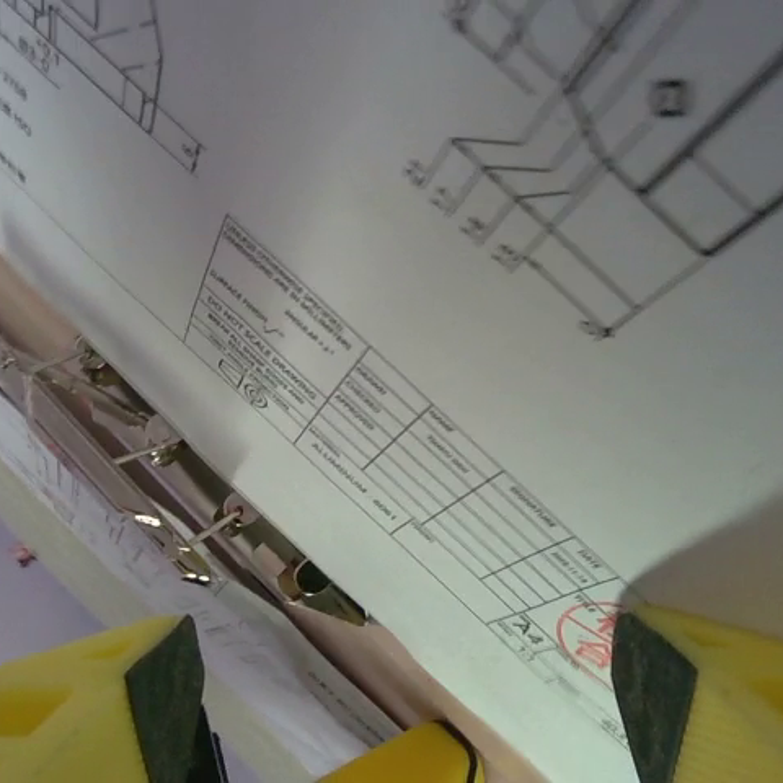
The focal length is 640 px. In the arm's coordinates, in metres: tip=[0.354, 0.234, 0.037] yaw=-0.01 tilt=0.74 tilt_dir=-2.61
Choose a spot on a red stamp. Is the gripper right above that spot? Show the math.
Red stamp: pixel (586, 623)
Spot straight below the gripper: (481, 547)
Error right in the image ~ 0.019 m
Error up in the image ~ -0.006 m
Image right, in the arm's axes = (cos(yaw), sin(yaw)) = (cos(-0.01), sin(-0.01)) = (1.000, -0.010)
Image up, in the arm's axes = (-sin(yaw), cos(yaw)) = (0.010, 1.000)
Move = error right * image right + error up * image up = 0.019 * (1.000, -0.010) + (-0.006) * (0.010, 1.000) = (0.019, -0.006) m
Target = tip + move = (0.354, 0.234) + (0.019, -0.006) = (0.373, 0.228) m
Distance to move = sqrt(0.019**2 + (-0.006)**2) = 0.01992 m
Lined up (within 0.02 m)? 0.01992 < 0.02, so yes
